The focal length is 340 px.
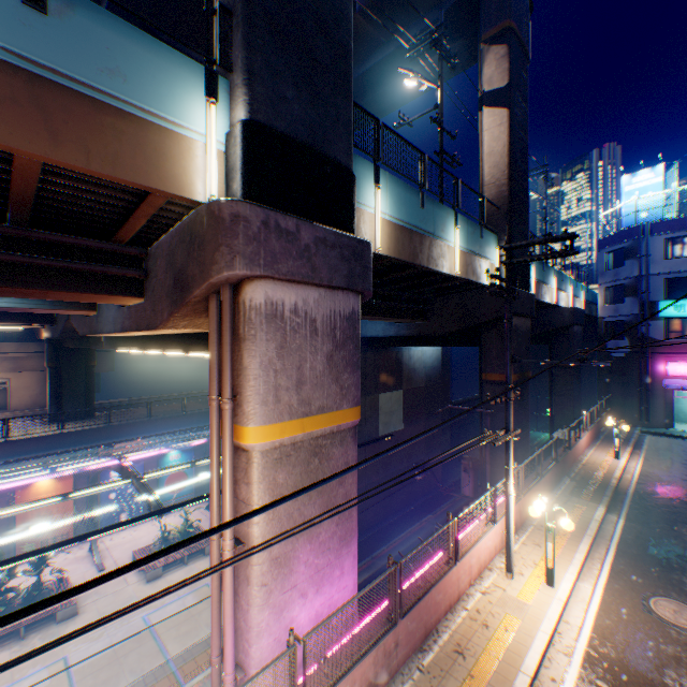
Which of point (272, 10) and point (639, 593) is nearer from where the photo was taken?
point (272, 10)

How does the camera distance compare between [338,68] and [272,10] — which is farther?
[338,68]

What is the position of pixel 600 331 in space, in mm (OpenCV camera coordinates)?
(22862, -1098, 30547)

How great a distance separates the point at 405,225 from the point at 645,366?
87.7 ft

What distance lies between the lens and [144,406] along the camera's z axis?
37.2 metres

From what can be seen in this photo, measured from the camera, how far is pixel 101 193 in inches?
262

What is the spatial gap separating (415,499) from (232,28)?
29.2 meters

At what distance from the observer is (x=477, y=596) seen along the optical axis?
9.01m

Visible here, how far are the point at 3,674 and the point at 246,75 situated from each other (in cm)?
2205

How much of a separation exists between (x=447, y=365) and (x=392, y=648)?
31.3m

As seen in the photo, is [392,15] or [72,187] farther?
[392,15]

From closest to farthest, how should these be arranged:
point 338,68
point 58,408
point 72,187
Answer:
point 72,187 → point 338,68 → point 58,408

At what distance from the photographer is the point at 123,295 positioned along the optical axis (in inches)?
336

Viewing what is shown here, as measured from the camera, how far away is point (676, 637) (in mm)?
7992

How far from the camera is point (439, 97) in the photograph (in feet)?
46.6

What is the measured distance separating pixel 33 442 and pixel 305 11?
2527cm

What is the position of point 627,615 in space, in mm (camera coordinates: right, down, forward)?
(7123, 6826, 8617)

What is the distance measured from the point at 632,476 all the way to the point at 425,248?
16438 mm

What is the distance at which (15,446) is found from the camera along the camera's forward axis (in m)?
19.7

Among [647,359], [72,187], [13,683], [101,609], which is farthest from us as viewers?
[647,359]

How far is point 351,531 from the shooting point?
8.39 metres

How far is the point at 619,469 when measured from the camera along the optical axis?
17.8 meters

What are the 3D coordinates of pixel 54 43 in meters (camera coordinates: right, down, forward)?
(-4.12, -4.27, 4.89)
